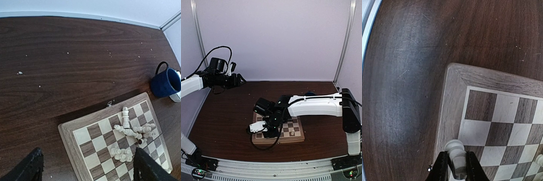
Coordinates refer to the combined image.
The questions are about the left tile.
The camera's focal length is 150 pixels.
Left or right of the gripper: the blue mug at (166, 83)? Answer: right
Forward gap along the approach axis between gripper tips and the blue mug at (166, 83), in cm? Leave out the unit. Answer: 32.4
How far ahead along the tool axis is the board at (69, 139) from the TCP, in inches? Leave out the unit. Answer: 5.8
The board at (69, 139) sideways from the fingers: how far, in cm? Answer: left: 3.9
